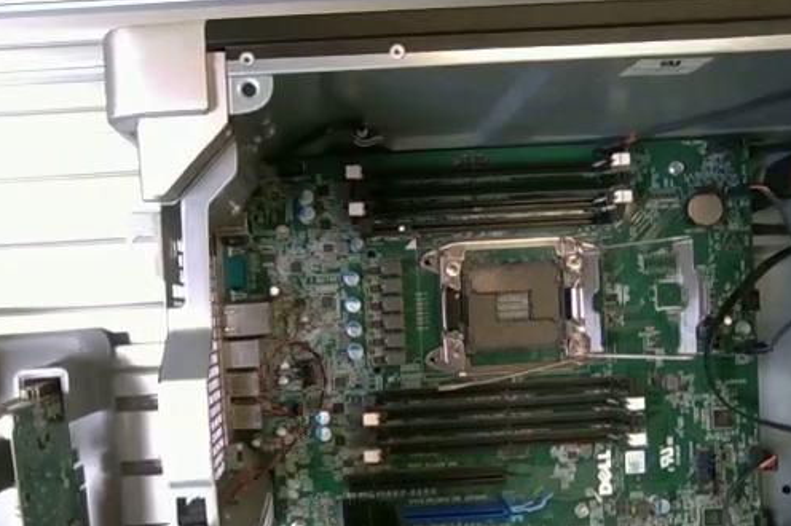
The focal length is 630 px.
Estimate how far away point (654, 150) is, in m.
0.353
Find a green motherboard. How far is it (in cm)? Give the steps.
Location: (431, 381)
Opposite edges: (242, 406), (710, 393)
Size in pixels = sqrt((710 - 242)**2 + (406 - 393)**2) = 468 px
Physical size ~ 26.8 cm
Depth = focal length * physical size / size in pixels = 630 * 26.8 / 468 = 36.1 cm
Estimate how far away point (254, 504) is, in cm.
30.3
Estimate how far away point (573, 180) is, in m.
0.351
